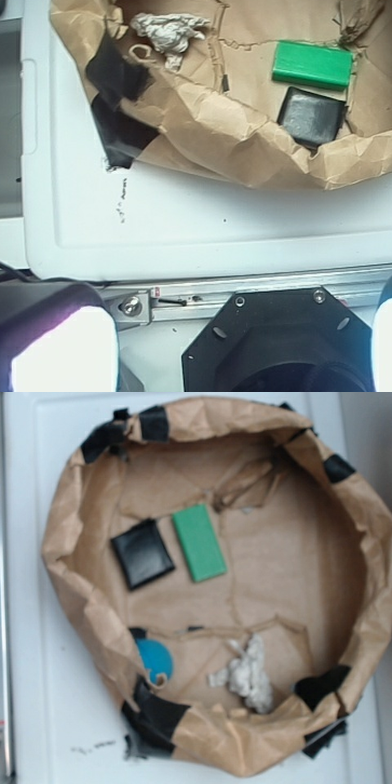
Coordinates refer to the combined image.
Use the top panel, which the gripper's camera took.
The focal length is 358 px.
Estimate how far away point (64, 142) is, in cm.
28.9
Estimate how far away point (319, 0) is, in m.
0.297
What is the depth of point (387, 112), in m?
0.288
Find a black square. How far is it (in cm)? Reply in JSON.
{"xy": [311, 116], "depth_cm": 27.8}
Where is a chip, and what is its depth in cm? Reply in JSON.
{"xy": [313, 64], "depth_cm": 28.1}
